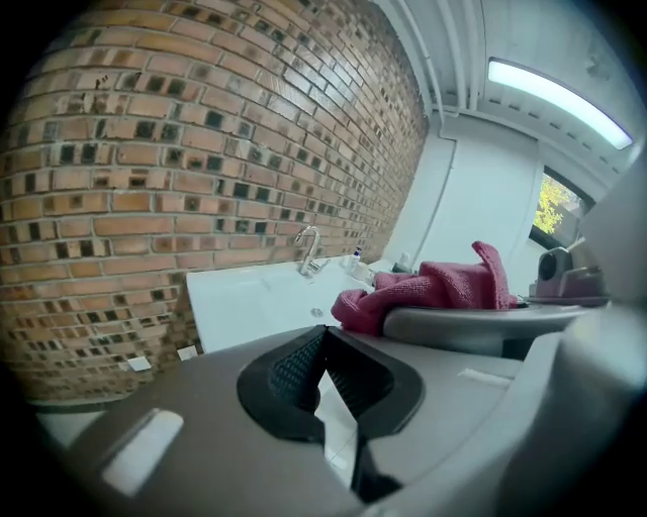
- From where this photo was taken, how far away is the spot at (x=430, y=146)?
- About 1368 millimeters
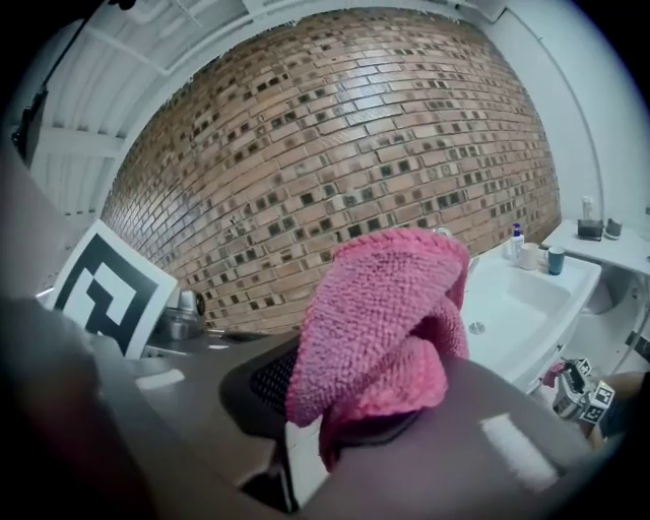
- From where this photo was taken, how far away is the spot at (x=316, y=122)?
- About 485 millimeters
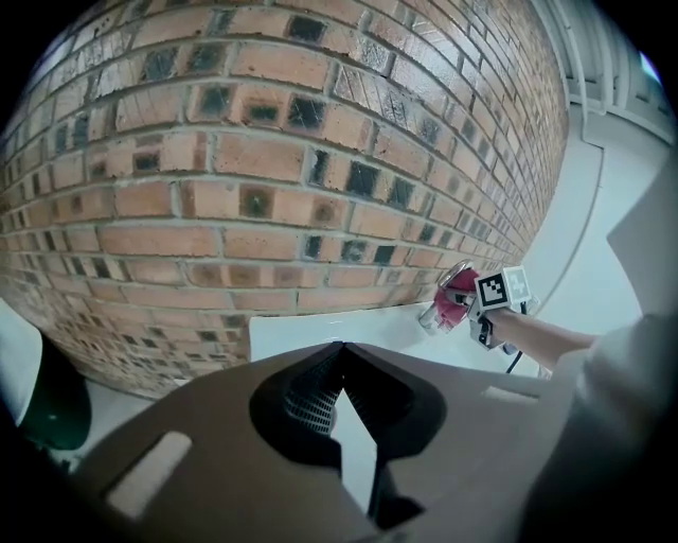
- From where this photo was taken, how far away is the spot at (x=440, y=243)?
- About 357 millimeters
